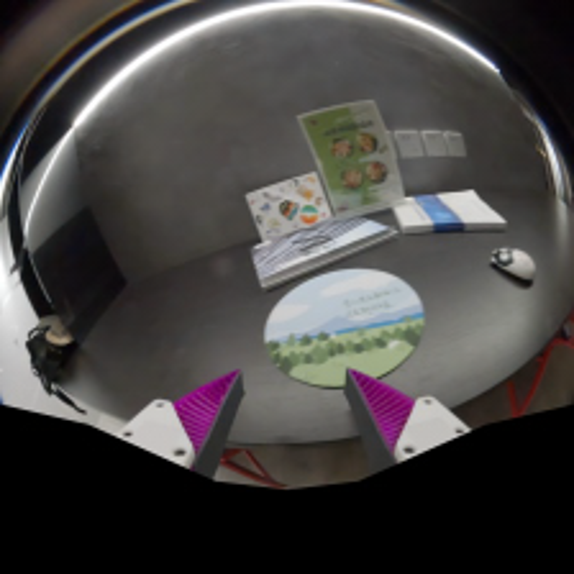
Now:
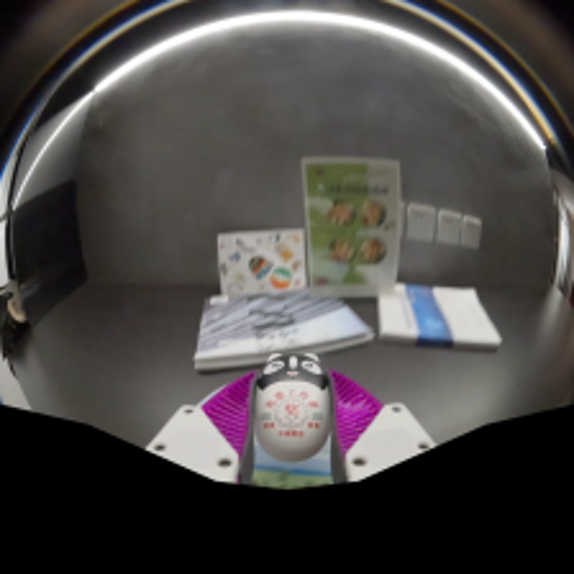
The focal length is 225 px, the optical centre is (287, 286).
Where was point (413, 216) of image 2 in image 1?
[401, 139]
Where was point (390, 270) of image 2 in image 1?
[397, 186]
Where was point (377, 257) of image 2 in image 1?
[382, 176]
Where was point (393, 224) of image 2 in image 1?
[386, 147]
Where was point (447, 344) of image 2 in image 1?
[459, 229]
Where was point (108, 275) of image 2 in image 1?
[149, 269]
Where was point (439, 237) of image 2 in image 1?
[429, 152]
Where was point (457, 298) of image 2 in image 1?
[459, 197]
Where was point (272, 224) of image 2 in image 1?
[289, 174]
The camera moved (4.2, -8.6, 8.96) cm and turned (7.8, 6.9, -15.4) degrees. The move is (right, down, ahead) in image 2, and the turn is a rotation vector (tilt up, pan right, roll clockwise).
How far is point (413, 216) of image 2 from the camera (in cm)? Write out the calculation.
Same point in image 1: (401, 139)
Lens distortion: too large to triangulate
Estimated depth: about 50.1 cm
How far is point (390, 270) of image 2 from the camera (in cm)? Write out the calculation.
Same point in image 1: (397, 186)
Lens distortion: too large to triangulate
Estimated depth: about 48.8 cm
